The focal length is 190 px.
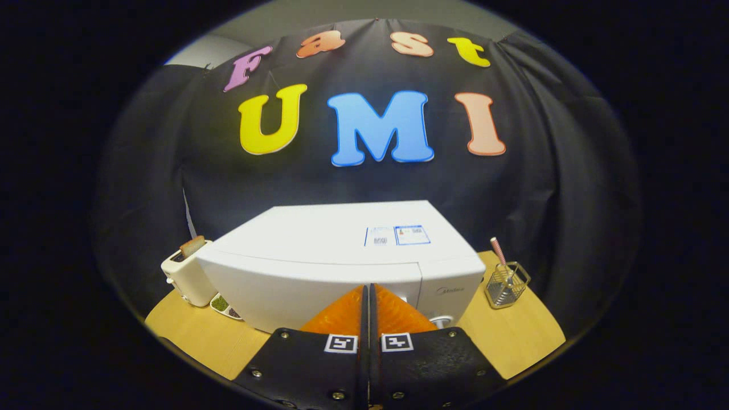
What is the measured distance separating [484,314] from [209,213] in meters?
1.158

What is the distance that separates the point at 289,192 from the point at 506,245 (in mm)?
913

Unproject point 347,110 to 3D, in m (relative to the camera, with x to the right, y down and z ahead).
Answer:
(-0.076, -0.401, 0.550)

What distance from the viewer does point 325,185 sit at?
639 mm

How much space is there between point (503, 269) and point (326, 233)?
0.449m

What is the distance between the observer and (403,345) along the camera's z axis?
0.210 ft

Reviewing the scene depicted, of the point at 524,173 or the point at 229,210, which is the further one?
the point at 229,210

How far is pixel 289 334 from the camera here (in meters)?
0.068

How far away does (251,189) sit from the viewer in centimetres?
64.8

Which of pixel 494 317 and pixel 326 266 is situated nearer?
pixel 326 266

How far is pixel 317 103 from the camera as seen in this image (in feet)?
1.793

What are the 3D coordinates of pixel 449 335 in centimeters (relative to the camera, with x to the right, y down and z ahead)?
(3.9, 6.9, 6.6)

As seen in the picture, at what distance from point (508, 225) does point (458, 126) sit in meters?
0.493

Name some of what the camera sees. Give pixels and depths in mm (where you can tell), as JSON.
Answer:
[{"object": "wooden table", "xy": [512, 347]}, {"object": "single striped straw", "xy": [498, 249], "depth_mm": 359}]

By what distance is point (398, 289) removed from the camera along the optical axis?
0.165 metres

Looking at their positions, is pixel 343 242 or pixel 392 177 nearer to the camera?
pixel 343 242

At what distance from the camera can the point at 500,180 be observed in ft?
1.902

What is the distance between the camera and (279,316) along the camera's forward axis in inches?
8.08
